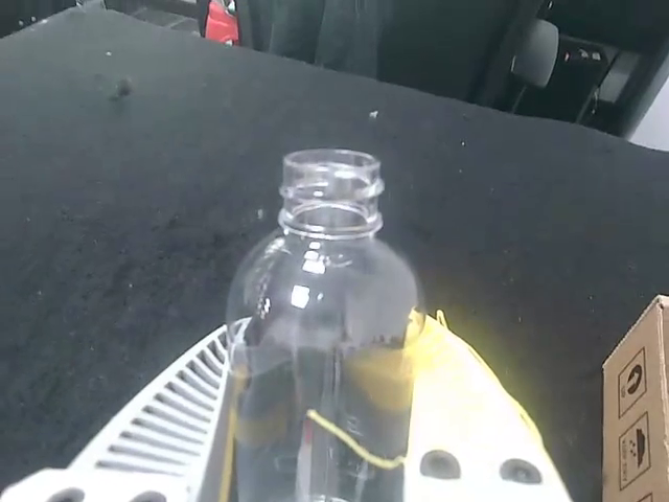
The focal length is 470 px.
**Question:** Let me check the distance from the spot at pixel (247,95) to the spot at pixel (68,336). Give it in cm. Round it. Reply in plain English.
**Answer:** The distance of the spot at pixel (247,95) from the spot at pixel (68,336) is about 24 cm.

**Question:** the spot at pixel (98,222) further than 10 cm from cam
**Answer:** Yes.

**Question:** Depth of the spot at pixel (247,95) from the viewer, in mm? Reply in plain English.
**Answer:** The camera sees the spot at pixel (247,95) at a depth of 384 mm.

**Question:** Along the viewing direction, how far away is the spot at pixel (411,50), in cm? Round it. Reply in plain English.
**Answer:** Looking through the camera, the spot at pixel (411,50) is about 58 cm away.

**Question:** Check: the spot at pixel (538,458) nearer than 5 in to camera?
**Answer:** Yes.

